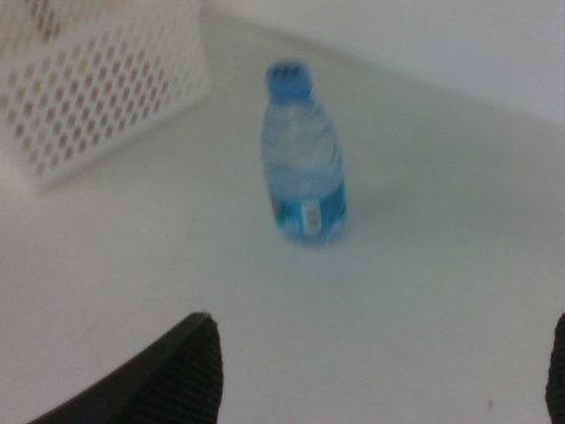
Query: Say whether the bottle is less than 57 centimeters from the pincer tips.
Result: Yes.
